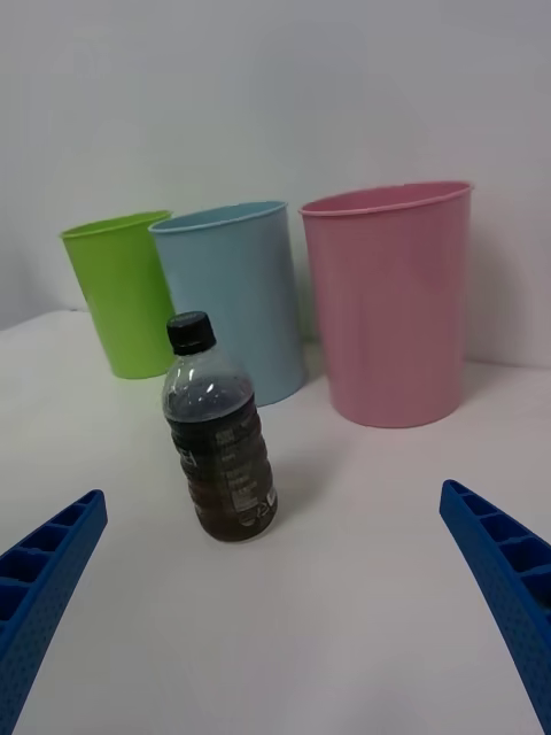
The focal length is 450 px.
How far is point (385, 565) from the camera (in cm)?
32.3
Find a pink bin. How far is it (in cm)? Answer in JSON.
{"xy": [389, 287], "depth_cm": 40.0}
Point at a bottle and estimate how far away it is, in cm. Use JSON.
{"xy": [212, 417], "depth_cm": 31.2}
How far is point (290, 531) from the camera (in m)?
0.37
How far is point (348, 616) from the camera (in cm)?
29.3
